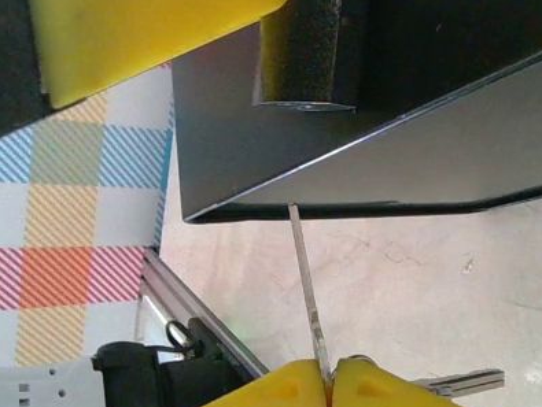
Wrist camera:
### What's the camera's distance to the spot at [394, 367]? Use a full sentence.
In this image, the depth of the spot at [394, 367] is roughly 35.0 centimeters.

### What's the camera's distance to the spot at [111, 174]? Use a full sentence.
In this image, the depth of the spot at [111, 174] is roughly 77.3 centimeters.

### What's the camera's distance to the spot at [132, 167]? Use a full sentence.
In this image, the depth of the spot at [132, 167] is roughly 78.4 centimeters.

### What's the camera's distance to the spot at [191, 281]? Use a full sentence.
In this image, the depth of the spot at [191, 281] is roughly 66.4 centimeters.

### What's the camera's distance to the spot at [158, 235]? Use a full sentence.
In this image, the depth of the spot at [158, 235] is roughly 82.8 centimeters.

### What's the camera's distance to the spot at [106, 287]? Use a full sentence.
In this image, the depth of the spot at [106, 287] is roughly 81.1 centimeters.

